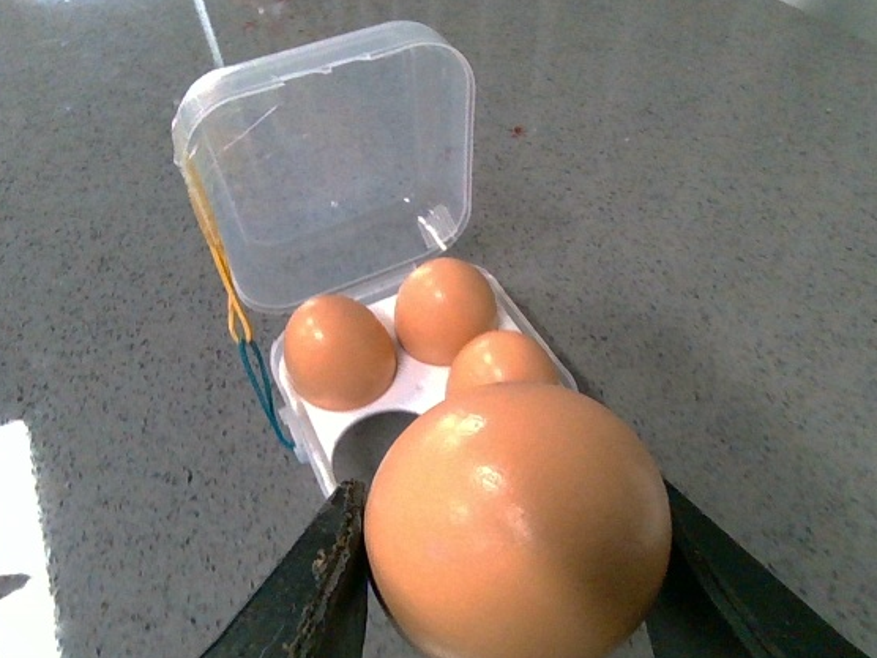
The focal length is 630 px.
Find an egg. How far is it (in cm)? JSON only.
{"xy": [518, 527], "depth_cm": 7.3}
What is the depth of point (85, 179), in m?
0.397
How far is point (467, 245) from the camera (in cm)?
34.0
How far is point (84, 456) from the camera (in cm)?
26.9
